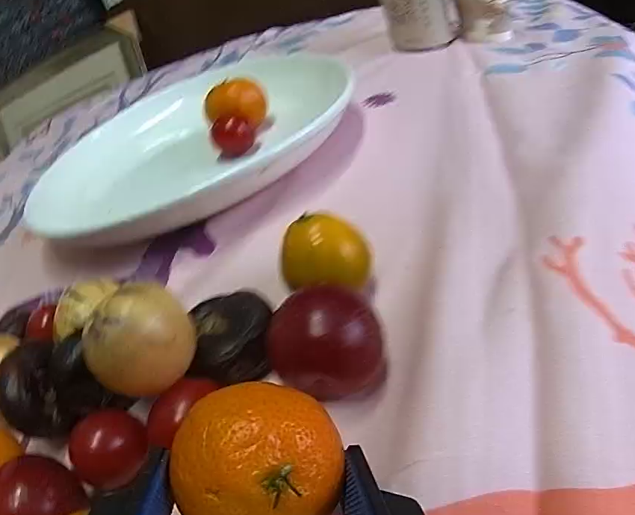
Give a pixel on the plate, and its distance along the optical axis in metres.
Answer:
[77,206], 0.317 metres

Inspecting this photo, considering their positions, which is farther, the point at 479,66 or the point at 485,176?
the point at 479,66

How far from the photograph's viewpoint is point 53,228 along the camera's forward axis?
0.849 ft

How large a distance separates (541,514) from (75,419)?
6.86 inches

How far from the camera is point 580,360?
13.6 centimetres

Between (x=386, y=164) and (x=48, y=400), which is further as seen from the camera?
(x=386, y=164)

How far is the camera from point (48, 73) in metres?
1.173

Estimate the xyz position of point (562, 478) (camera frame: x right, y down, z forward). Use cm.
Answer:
(7.4, 6.0, 10.9)

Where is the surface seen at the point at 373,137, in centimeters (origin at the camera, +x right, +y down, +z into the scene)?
(3.7, -7.9, 29.5)

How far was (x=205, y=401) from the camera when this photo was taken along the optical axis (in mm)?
111

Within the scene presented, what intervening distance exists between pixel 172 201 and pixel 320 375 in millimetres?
125

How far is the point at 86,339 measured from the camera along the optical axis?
0.138 m

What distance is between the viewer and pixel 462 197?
21.9cm

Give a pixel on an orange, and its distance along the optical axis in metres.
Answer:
[258,476], 0.093 metres

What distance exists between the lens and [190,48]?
1.143 meters

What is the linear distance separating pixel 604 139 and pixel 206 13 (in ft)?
3.746

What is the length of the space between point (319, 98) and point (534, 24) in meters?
0.296

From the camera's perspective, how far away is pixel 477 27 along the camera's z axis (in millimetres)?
401
